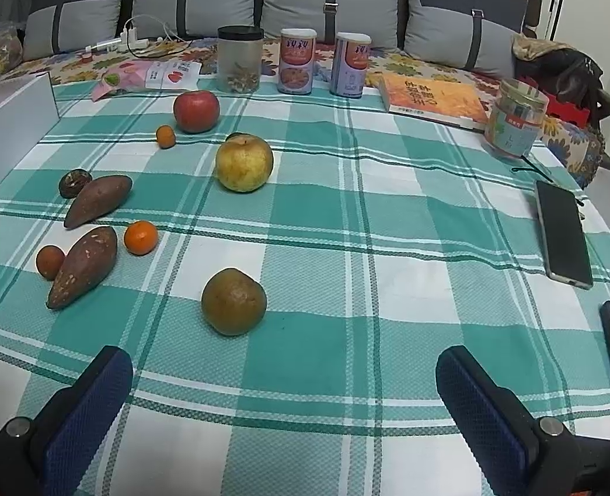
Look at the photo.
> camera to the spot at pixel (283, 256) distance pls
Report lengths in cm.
In camera coordinates, the spot at pixel (283, 256) has a depth of 33.3 centimeters.
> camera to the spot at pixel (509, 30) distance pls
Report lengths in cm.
In camera coordinates, the spot at pixel (509, 30) has a depth of 113.9 centimeters.
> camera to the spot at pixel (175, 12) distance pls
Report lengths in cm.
In camera coordinates, the spot at pixel (175, 12) has a depth of 114.5 centimeters.
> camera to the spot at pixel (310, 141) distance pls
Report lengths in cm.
In camera coordinates, the spot at pixel (310, 141) has a depth of 49.7 centimeters.
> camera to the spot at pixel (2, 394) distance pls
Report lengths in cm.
In camera coordinates, the spot at pixel (2, 394) has a depth of 19.3 centimeters.
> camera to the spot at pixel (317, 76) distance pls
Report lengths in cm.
In camera coordinates, the spot at pixel (317, 76) has a depth of 72.8 centimeters.
